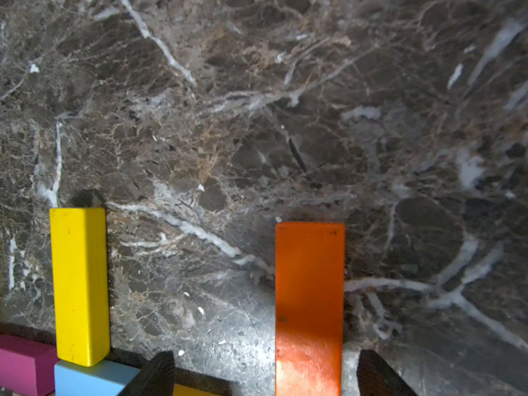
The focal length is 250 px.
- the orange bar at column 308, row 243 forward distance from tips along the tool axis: 2.7 centimetres
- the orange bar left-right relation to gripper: Right
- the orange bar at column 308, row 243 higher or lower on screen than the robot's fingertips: Higher
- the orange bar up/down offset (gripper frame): Up by 3.4 centimetres
